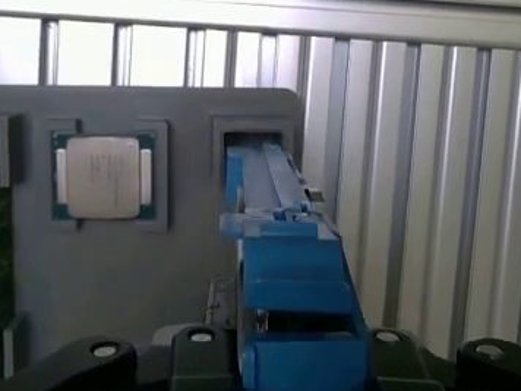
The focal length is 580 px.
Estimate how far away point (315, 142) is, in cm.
31.6
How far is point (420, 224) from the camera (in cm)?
32.1
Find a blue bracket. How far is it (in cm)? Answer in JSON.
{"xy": [302, 334], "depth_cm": 10.8}
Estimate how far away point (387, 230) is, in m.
0.321
